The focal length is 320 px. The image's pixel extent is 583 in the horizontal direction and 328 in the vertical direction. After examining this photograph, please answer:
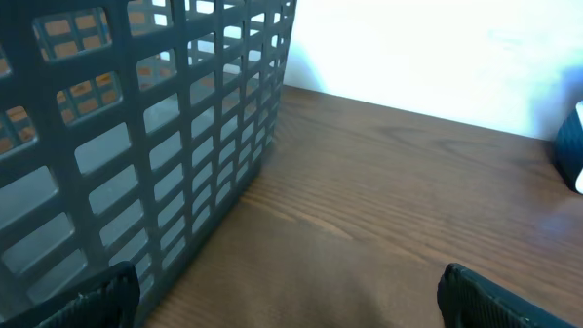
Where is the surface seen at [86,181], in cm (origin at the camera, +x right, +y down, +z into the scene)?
(-8.3, 0.7, 12.5)

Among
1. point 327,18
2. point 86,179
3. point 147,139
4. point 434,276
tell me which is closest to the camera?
point 86,179

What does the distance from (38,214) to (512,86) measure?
621mm

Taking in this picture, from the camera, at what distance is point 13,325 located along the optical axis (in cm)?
5.9

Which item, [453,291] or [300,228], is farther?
[300,228]

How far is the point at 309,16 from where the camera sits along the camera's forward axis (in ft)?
1.871

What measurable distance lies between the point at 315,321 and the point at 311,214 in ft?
0.400

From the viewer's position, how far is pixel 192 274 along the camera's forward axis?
274 millimetres

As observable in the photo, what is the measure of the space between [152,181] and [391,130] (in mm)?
436

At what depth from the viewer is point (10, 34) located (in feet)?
0.279

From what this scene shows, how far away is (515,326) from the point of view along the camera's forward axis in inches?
2.54

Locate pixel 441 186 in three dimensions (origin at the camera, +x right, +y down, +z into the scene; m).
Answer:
(0.193, 0.030, 0.410)

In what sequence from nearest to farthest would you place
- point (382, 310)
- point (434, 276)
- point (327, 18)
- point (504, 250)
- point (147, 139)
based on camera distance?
1. point (147, 139)
2. point (382, 310)
3. point (434, 276)
4. point (504, 250)
5. point (327, 18)

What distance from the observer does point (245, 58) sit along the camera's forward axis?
22.9cm

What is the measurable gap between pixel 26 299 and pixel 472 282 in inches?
5.92

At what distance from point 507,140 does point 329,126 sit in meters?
0.301

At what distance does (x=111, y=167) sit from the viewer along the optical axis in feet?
0.449

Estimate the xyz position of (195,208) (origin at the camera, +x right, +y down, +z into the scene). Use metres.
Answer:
(-0.074, 0.034, 0.241)

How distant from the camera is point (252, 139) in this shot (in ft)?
1.008

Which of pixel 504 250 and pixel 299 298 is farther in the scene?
pixel 504 250

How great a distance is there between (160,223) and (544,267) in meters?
0.361

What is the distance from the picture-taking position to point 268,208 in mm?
351

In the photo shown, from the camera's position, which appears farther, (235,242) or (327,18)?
(327,18)
